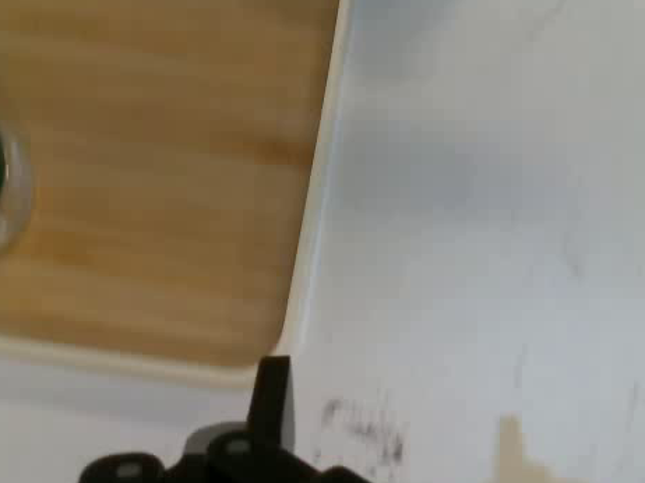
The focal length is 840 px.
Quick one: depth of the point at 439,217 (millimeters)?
336 millimeters
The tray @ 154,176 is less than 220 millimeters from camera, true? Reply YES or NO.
NO
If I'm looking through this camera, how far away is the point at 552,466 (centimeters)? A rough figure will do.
31 centimeters
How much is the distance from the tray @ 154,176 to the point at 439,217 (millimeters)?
118 millimeters
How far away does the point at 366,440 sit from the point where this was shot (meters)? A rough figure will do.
0.32 meters
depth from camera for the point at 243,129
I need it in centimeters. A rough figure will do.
35 centimeters
